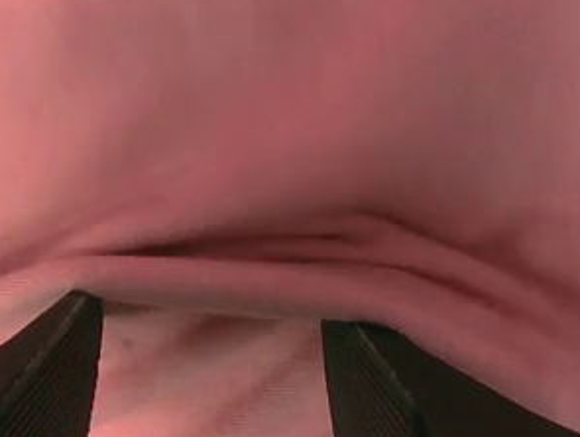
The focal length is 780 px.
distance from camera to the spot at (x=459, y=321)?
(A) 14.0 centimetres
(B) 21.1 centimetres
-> A
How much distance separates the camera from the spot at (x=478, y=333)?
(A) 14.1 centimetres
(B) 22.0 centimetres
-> A
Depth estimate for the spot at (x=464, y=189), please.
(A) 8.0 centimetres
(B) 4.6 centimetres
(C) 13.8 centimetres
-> C
